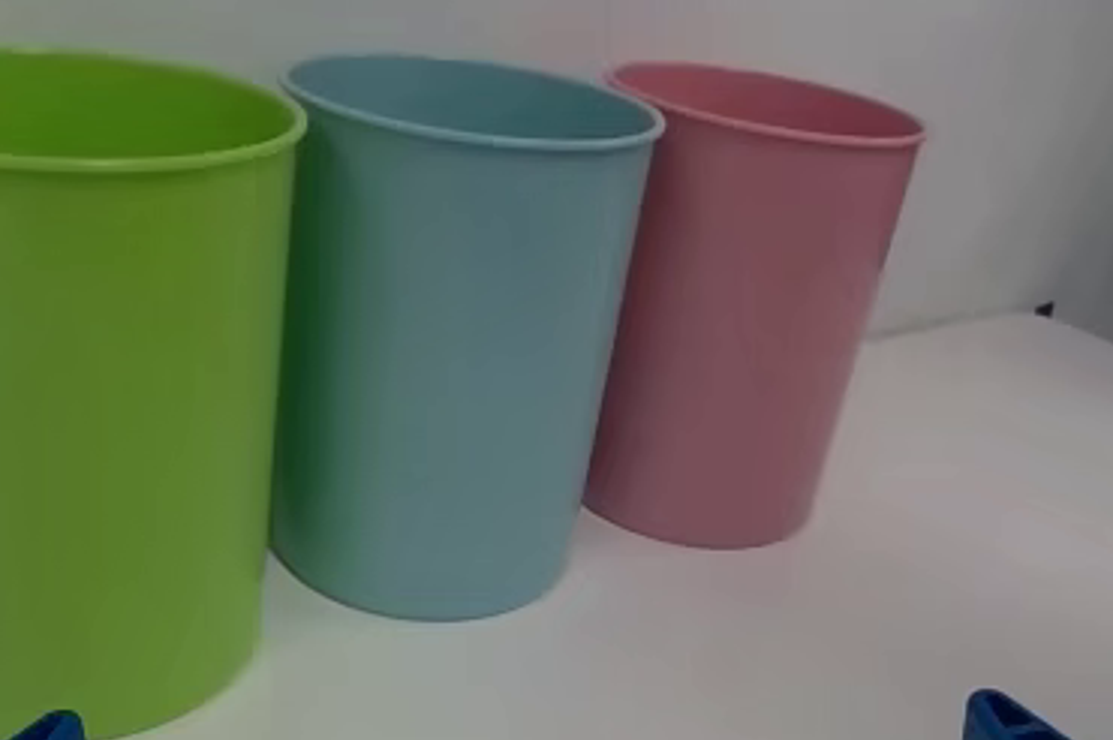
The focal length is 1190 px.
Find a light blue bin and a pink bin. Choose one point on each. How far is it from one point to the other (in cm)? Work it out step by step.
Light blue bin: at (452, 293), depth ≈ 46.2 cm
Pink bin: at (759, 254), depth ≈ 55.4 cm
Gap across the image ≈ 14.0 cm
Depth gap = 55.4 - 46.2 = 9.2 cm
Straight-line distance = √(gap across the image² + depth gap²) = √(14.0² + 9.2²) = 16.8 cm
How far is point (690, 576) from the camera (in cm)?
59.7
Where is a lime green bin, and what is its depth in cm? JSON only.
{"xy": [58, 353], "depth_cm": 37.1}
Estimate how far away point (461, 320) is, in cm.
46.8
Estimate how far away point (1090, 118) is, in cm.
100.8
